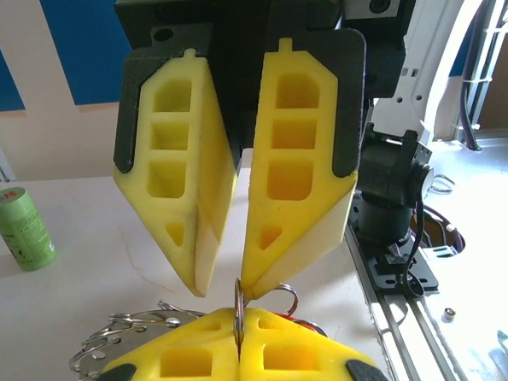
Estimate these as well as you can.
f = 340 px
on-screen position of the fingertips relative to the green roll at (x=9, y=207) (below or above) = Below.
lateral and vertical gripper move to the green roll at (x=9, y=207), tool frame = 28.1 cm to the left; 11.1 cm down.
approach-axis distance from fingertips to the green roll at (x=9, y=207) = 29.4 cm.
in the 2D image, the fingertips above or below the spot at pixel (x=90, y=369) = Above.
